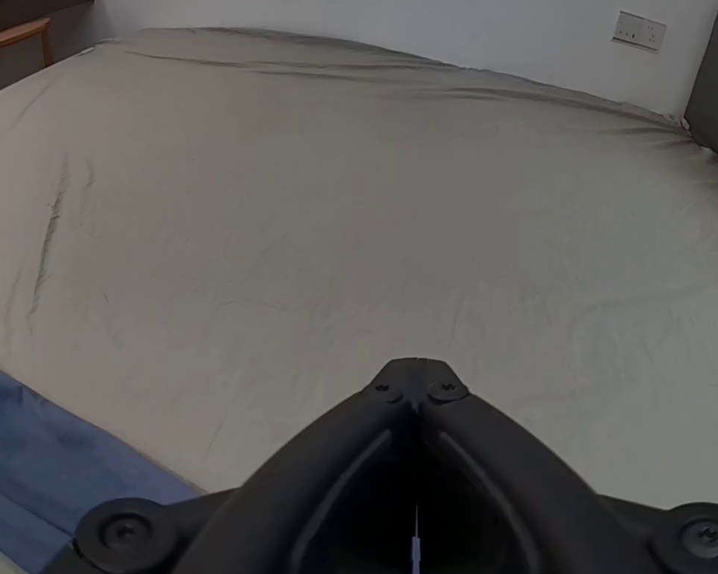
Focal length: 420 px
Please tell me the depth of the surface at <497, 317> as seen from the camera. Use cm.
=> 45.2
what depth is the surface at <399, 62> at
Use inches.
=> 42.6
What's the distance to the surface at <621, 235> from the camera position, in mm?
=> 574
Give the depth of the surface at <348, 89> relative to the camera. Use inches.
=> 35.6
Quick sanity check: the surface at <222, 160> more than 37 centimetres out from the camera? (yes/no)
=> yes
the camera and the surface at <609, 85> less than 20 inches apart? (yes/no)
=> no
